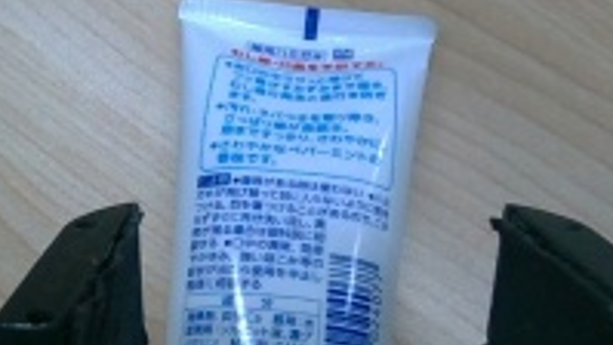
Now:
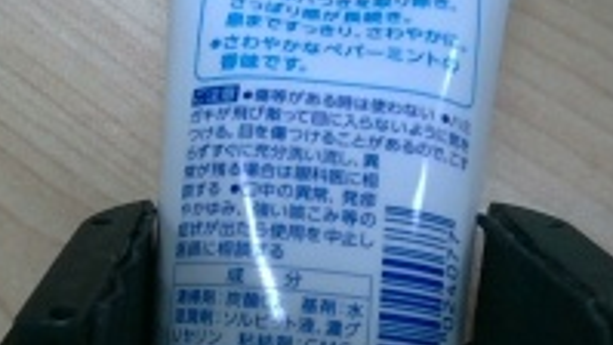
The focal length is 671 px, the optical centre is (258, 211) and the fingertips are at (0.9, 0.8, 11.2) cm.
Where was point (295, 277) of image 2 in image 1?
[268, 301]
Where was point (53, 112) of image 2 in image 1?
[91, 193]
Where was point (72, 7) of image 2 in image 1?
[107, 118]
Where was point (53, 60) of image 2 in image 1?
[92, 155]
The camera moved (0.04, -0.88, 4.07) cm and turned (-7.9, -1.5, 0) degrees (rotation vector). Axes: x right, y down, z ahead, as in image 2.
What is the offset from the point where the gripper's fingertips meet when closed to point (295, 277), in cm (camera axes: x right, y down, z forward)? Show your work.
Same point in image 1: (268, 301)
Lens distortion: small
Without the rotation = (268, 301) rotated by (7.9, 1.5, 0) degrees = (285, 208)
Shift in y = 208 - 277 = -69 px
Pixels from centre = 208 - 211 = -3 px
Depth = (focal length * move down - pixels from centre * move ahead) / shift = (671 * (-0.88) - (-3) * 4.07) / (-69) = (-590.48 - (-12.21)) / (-69) = -578.27 / (-69) = 8.4 cm
Right of the camera = (x - centre x) * depth / focal length = (295 - 258) * 8.4 / 671 = 0.5 cm
Down from the camera = (y - centre y) * depth / focal length = (277 - 211) * 8.4 / 671 = 0.8 cm
From the fingertips = (right, down, depth) - fingertips = (0.5, 0.8, 8.4) - (0.9, 0.8, 11.2) = (-0.4, 0.0, -2.8) cm
Between the fingers? maybe
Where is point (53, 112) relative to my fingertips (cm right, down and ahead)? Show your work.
Same point in image 1: (91, 193)
Lens distortion: small
Without the rotation = (91, 193) rotated by (7.9, 1.5, 0) degrees = (107, 100)
Shift in x = 107 - 53 = 54 px
Pixels from centre = 107 - 258 = -151 px
Depth = (focal length * move right - pixels from centre * move ahead) / shift = (671 * 0.04 - (-151) * 4.07) / 54 = (26.84 - (-614.57)) / 54 = 641.41 / 54 = 11.9 cm
Right of the camera = (x - centre x) * depth / focal length = (53 - 258) * 11.9 / 671 = -3.6 cm
Down from the camera = (y - centre y) * depth / focal length = (112 - 211) * 11.9 / 671 = -1.8 cm
From the fingertips = (right, down, depth) - fingertips = (-3.6, -1.8, 11.9) - (0.9, 0.8, 11.2) = (-4.5, -2.6, 0.7) cm
Between the fingers? no
